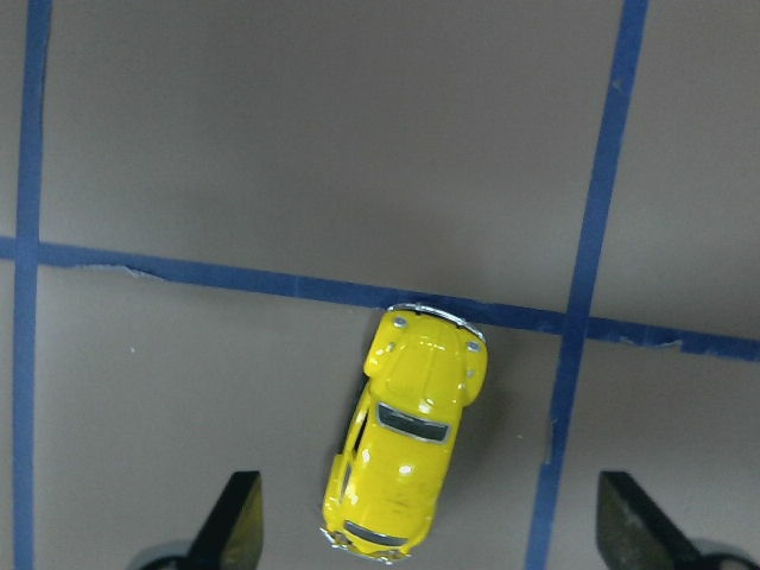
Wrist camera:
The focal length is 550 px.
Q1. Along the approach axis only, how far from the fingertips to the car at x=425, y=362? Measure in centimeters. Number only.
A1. 4.7

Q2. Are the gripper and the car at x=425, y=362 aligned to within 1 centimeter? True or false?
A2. False

